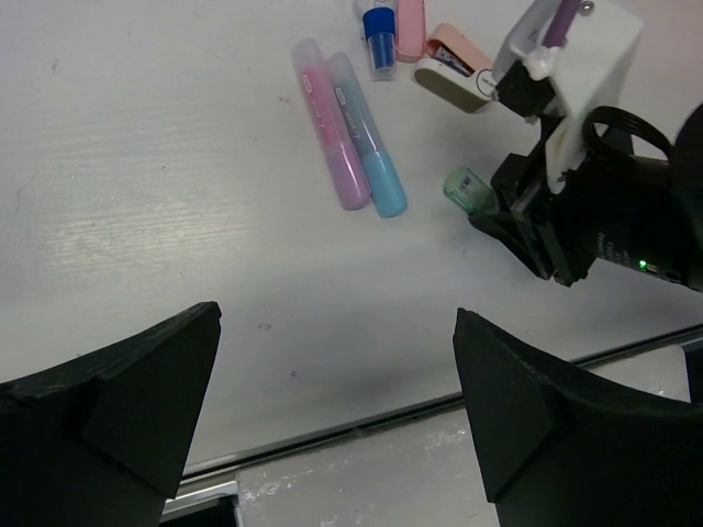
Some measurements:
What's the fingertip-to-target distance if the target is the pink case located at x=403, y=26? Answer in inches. 10.1 in
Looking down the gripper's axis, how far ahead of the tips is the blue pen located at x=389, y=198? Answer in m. 0.150 m
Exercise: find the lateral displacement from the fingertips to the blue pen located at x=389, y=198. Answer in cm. Right by 3.2 cm
